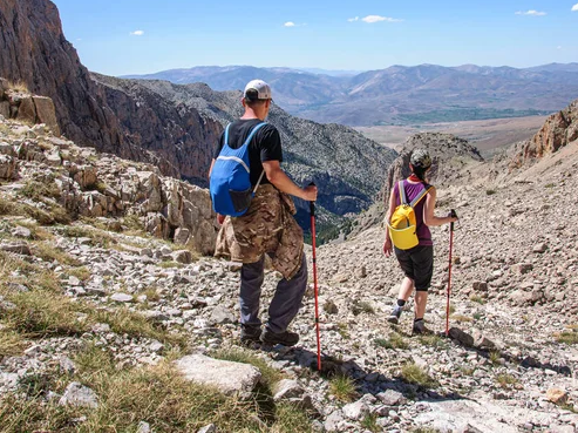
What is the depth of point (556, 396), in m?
5.270
